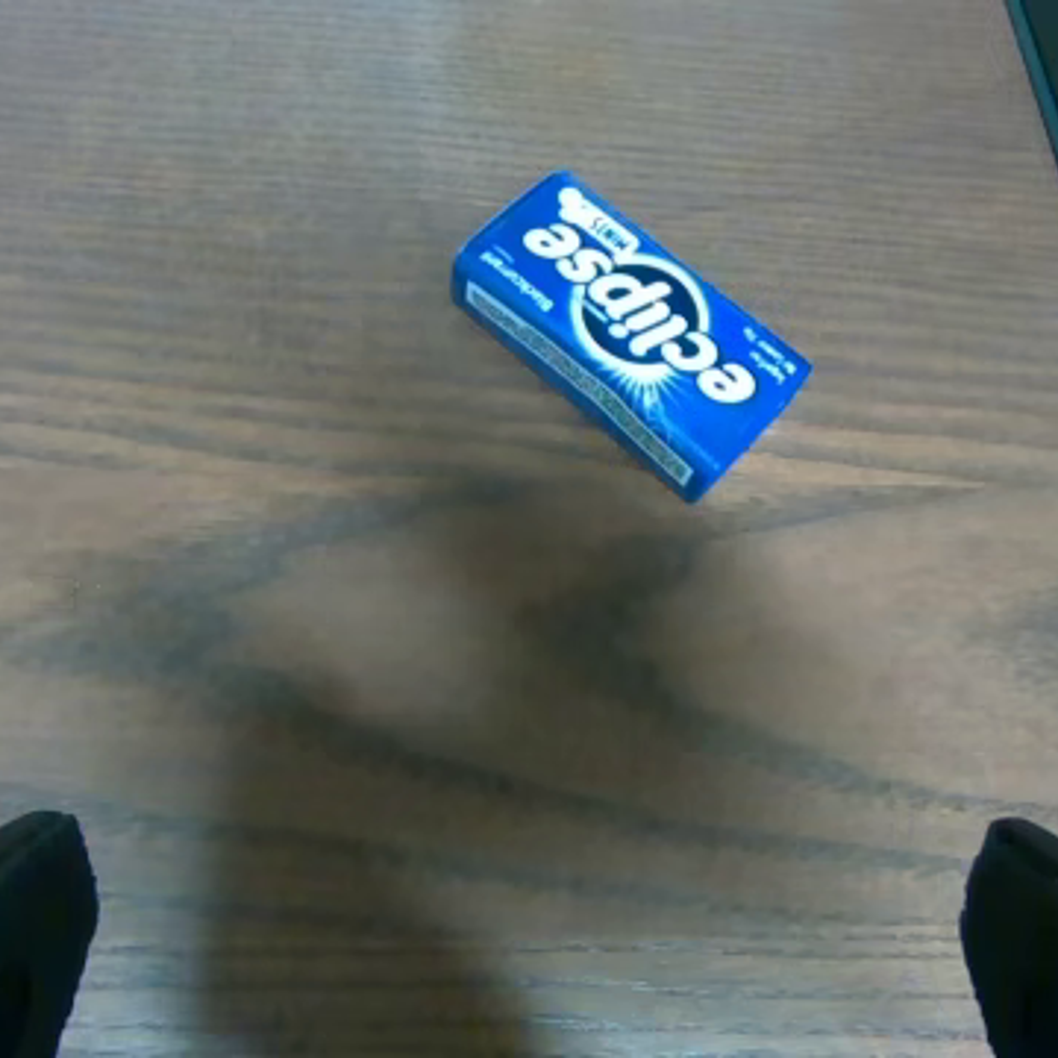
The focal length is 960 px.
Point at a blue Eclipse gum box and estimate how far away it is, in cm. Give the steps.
Position in the image: (615, 321)
Edges: (496, 217), (753, 436)
Size in the image = √((753 − 496)² + (436 − 217)²) = 338 px
True size ≈ 7.6 cm
Depth = focal length × true size ÷ size in the image = 960 × 7.6 ÷ 338 = 21.6 cm
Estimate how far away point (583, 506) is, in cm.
21.9
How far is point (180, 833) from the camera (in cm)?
18.8
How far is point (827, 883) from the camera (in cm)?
19.3
